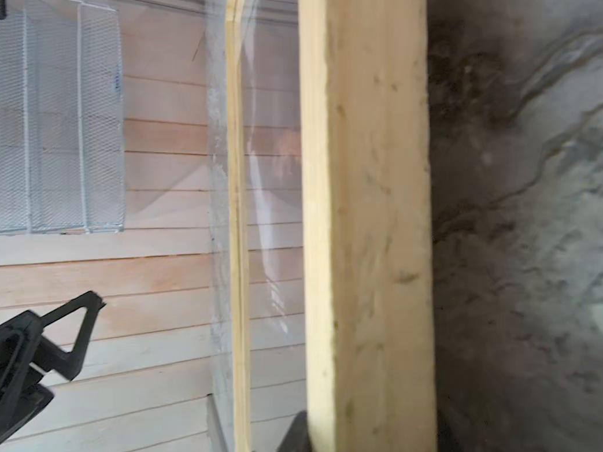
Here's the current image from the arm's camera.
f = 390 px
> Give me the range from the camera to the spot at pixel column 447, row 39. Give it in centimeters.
About 11.2 centimeters.
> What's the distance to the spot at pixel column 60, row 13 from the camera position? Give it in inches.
The spot at pixel column 60, row 13 sits about 27.6 inches away.
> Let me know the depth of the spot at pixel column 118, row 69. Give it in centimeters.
I'd say 67.1 centimeters.
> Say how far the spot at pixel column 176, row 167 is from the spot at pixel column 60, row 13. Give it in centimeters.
Around 28.6 centimeters, point to point.
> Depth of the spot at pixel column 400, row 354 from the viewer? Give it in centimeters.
Somewhere near 7.2 centimeters.
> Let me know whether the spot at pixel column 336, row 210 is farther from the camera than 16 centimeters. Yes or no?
No.
